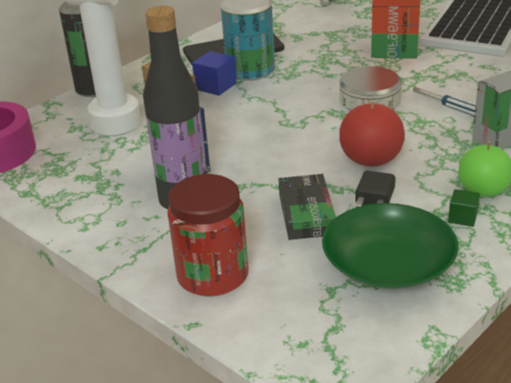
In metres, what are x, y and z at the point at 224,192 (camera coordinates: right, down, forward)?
(-0.029, 0.001, 0.783)

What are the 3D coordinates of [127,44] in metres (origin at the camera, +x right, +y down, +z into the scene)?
(-0.212, -0.244, 1.360)

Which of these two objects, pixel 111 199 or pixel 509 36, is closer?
pixel 111 199

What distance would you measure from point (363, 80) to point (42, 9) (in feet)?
1.603

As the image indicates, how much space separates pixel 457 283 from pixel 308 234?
166 millimetres

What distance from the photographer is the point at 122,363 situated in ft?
5.379

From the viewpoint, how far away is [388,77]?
1.119 metres

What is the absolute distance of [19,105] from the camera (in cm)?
108.4

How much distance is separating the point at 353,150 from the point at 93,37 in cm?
35.7

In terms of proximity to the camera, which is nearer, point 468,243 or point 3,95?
point 468,243

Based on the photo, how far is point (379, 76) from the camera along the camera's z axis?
1.122 m

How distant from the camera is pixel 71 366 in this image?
60.34 inches

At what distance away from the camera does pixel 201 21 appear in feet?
4.821

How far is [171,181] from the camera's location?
0.923m

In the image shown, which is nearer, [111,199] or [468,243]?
[468,243]

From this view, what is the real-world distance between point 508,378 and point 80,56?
1275 mm

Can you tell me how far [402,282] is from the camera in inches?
31.94
